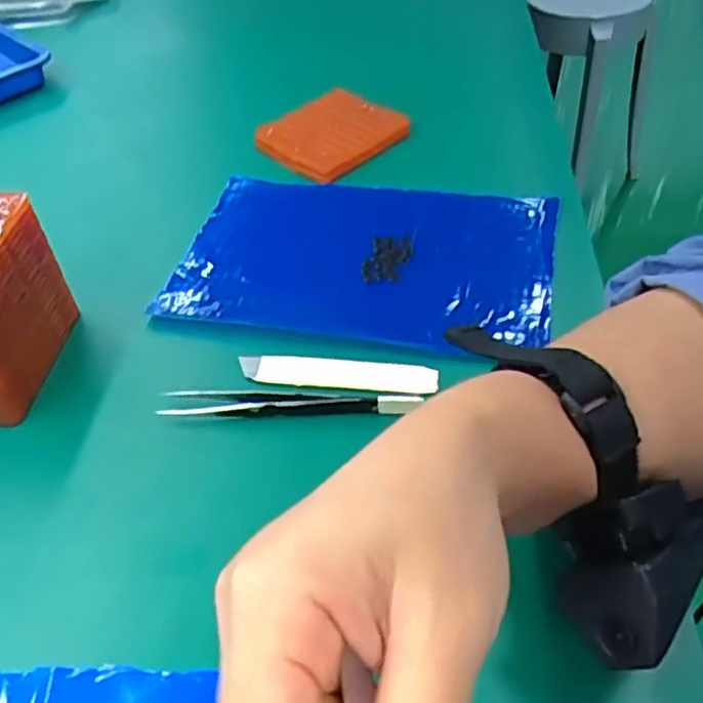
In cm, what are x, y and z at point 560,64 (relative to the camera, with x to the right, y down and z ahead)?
(43.2, -59.5, 139.4)

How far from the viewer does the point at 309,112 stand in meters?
0.506

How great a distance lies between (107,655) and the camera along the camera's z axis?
0.254 metres

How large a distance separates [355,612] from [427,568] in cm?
1.9

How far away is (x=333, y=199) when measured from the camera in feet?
1.458

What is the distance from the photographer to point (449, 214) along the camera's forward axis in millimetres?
425

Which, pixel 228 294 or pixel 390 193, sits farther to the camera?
pixel 390 193

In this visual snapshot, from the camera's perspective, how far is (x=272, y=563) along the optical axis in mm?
147

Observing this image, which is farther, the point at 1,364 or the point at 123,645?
the point at 1,364

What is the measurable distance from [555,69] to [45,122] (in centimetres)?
115.1

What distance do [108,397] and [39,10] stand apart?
0.571 m

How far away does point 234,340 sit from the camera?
36.7 centimetres

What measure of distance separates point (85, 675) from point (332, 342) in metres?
0.187

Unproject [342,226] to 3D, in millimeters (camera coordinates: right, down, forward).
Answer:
(-6, -79, 427)

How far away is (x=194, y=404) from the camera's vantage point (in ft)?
1.095

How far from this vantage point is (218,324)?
1.221ft

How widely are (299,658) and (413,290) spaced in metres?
0.274

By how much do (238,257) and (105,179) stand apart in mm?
166

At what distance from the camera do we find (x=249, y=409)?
32.5cm

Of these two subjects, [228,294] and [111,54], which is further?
[111,54]

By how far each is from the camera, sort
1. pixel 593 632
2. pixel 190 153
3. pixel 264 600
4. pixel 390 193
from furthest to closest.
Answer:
pixel 190 153, pixel 390 193, pixel 593 632, pixel 264 600

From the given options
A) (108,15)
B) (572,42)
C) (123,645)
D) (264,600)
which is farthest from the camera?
(572,42)

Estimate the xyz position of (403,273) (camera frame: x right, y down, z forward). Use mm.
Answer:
(31, -47, 401)
